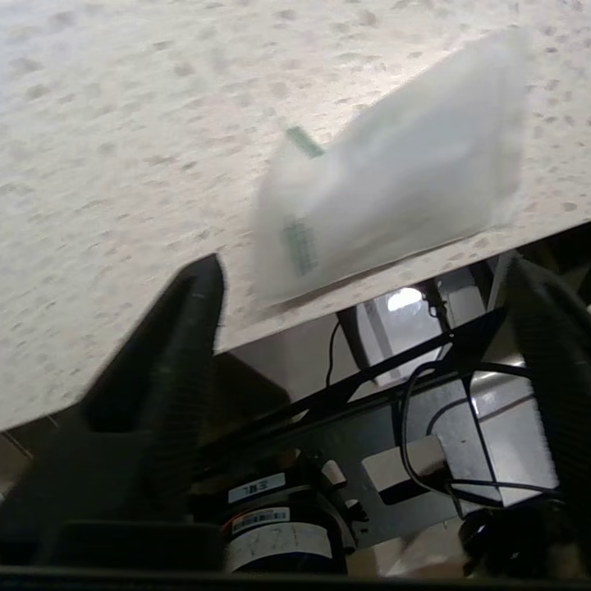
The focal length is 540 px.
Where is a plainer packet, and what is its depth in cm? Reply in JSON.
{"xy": [389, 196], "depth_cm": 17.2}
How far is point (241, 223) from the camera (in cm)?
17.9
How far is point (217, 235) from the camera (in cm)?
18.0
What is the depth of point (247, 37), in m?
0.148
